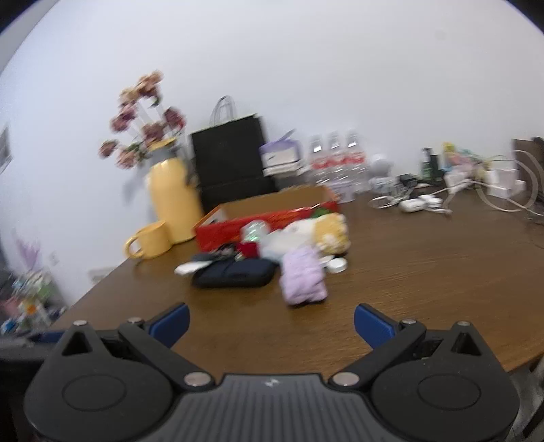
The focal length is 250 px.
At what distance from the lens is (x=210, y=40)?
0.694 meters

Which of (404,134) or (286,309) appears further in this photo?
(404,134)

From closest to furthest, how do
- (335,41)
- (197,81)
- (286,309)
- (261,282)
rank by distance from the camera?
(286,309) → (261,282) → (335,41) → (197,81)

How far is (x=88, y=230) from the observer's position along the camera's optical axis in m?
1.111

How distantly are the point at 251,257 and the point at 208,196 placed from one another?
465 mm

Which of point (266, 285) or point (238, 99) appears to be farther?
point (238, 99)

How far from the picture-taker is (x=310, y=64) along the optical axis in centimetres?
70.2

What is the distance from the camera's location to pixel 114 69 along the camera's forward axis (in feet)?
2.491

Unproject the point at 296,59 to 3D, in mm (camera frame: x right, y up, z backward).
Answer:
(77, 636, -700)

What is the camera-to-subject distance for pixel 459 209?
0.501 meters

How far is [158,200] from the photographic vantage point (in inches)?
26.90

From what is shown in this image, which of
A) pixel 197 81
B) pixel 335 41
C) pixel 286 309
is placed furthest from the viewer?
pixel 197 81

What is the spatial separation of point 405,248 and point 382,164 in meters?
0.457

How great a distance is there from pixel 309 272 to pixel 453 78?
961mm

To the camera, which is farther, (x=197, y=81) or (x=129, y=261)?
(x=197, y=81)

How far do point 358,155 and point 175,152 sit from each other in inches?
22.97

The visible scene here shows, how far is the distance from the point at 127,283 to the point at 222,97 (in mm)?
687

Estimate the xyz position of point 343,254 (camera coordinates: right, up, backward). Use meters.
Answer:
(0.122, -0.019, -0.435)

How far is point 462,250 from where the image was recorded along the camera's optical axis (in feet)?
1.126

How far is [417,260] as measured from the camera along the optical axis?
36.0cm

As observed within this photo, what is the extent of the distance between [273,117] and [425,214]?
58.5cm

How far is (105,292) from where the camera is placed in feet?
1.644

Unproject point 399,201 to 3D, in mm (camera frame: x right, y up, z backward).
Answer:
(343, 115, -623)
